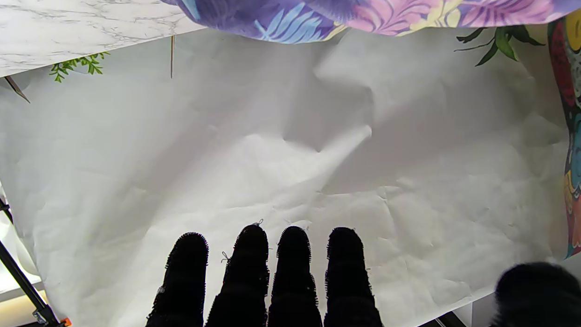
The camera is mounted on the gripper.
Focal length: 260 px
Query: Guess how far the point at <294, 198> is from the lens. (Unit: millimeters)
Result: That's 763 mm.
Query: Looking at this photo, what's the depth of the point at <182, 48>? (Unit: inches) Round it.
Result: Estimated at 22 in.
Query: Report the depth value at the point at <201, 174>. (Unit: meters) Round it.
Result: The point at <201, 174> sits about 0.62 m away.
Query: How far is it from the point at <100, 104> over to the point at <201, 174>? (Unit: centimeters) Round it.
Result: My estimate is 26 cm.
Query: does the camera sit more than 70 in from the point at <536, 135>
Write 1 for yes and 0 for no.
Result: 0
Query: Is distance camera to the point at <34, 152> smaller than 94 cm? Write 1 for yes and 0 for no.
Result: 1
